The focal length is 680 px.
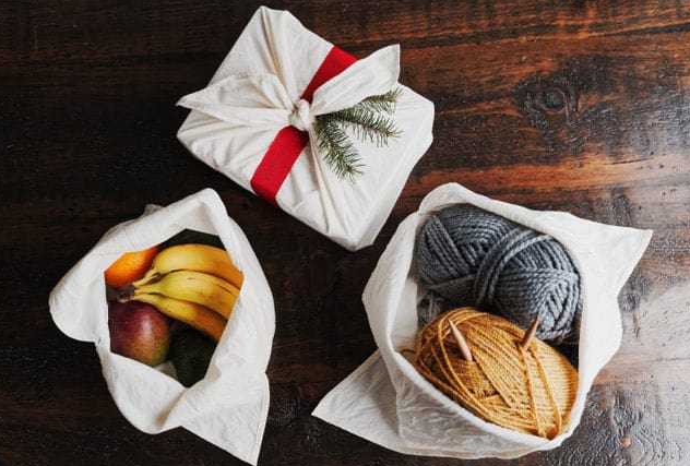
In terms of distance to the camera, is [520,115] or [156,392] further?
[520,115]

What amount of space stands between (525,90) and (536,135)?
0.07 m

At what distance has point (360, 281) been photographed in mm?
914

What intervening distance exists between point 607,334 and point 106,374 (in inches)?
22.6

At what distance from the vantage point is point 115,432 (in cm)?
91

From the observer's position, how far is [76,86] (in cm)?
98

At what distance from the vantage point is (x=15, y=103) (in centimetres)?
98

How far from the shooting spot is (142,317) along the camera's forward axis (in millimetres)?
797

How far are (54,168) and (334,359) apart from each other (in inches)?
18.7

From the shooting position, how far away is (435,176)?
3.06 feet

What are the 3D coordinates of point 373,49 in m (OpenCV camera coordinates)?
(0.04, -0.26, 0.96)

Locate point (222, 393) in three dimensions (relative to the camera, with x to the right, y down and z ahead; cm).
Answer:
(-14, 18, 78)

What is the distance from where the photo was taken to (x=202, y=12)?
977 millimetres

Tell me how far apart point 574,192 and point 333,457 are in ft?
1.57

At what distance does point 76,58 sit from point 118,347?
17.5 inches

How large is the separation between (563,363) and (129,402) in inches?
19.6

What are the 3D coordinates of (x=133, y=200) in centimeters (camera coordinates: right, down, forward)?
(-29, -5, 95)

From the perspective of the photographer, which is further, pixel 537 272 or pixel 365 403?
pixel 365 403

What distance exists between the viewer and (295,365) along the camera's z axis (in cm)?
91

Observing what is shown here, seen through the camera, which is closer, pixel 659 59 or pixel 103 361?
pixel 103 361

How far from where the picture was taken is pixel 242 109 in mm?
822
